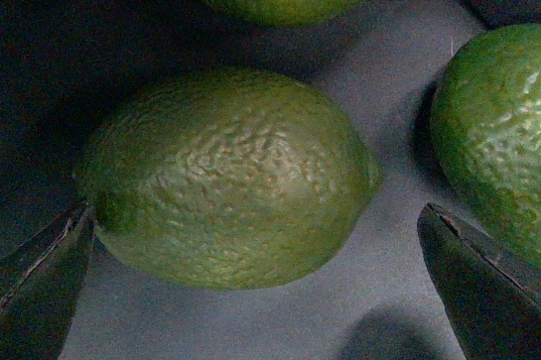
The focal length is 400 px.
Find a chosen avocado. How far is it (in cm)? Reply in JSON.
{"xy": [228, 176], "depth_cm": 9.2}
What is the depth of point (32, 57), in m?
0.15
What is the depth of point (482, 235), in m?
0.09
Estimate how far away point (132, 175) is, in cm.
9.9
